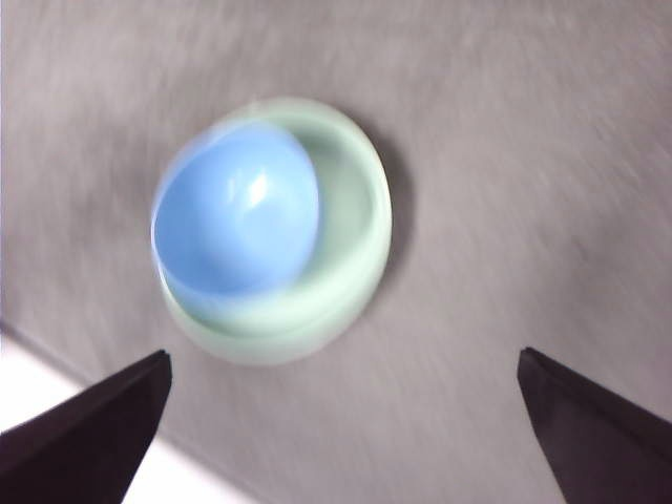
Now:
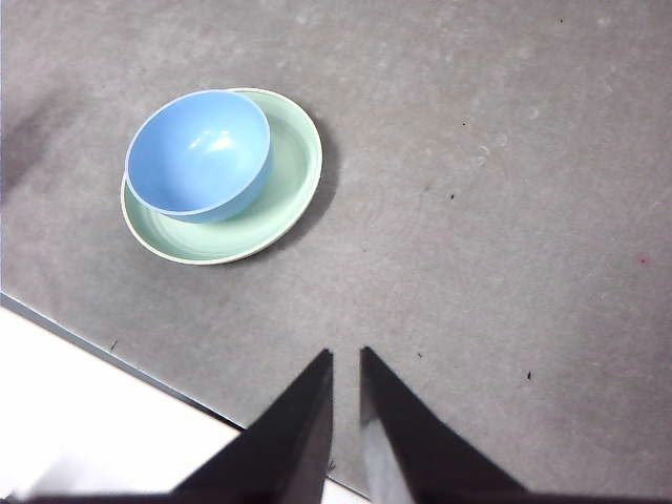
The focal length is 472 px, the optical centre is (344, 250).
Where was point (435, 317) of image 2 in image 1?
hidden
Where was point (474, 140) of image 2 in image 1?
[608, 158]
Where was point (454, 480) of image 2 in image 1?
on the gripper
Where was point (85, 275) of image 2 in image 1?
[139, 352]
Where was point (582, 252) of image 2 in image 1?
out of view
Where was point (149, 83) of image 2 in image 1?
[174, 96]
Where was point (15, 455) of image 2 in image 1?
out of view
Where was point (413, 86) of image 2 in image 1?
[512, 74]
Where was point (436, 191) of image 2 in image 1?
[553, 243]
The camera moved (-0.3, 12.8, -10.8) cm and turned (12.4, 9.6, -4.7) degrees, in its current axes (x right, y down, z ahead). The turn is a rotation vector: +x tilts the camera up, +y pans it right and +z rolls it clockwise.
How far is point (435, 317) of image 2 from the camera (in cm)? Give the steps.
Match in image 1: hidden, so can't triangulate
Depth ~ 38.5 cm
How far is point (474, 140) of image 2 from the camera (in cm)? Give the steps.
Match in image 1: (608, 158)
Lens distortion: small
Corrected for the turn = (608, 158) rotated by (-12.4, -9.6, 4.7) degrees = (511, 281)
Shift in y = 281 - 140 = 141 px
Pixels from centre = 281 - 250 = 31 px
Depth = (focal length * move down - pixels from centre * move ahead) / shift = (472 * 12.8 - 31 * (-10.8)) / 141 = (6041.6 - (-334.8)) / 141 = 6376.4 / 141 = 45.2 cm
